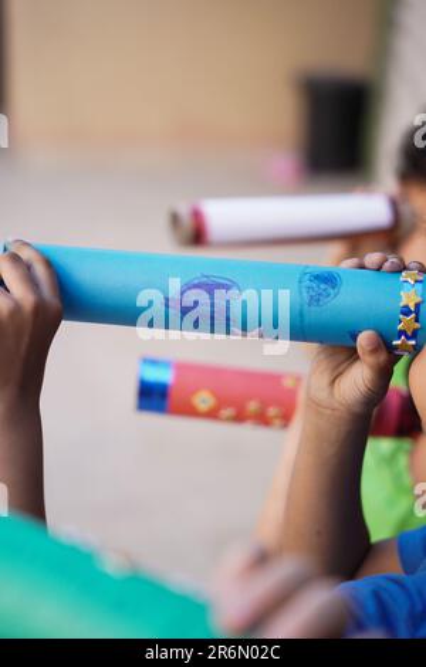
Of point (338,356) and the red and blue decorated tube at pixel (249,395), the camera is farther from the red and blue decorated tube at pixel (249,395).
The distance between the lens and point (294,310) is 35.4in.
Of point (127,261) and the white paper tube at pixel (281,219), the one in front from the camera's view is point (127,261).
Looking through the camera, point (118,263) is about 35.7in away.
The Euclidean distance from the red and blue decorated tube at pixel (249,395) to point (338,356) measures 9.5in.
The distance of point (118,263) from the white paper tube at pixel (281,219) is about 10.7in.
